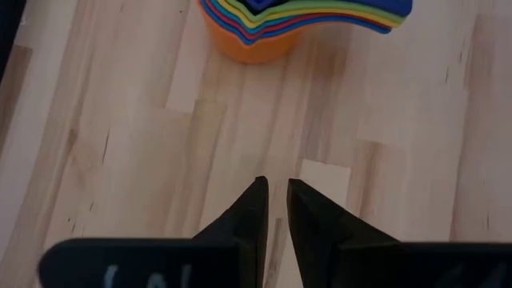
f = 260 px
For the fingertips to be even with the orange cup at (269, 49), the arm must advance 4 inches.
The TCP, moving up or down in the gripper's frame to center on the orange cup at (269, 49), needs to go 2 inches up.
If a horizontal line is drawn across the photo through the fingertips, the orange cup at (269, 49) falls above it.
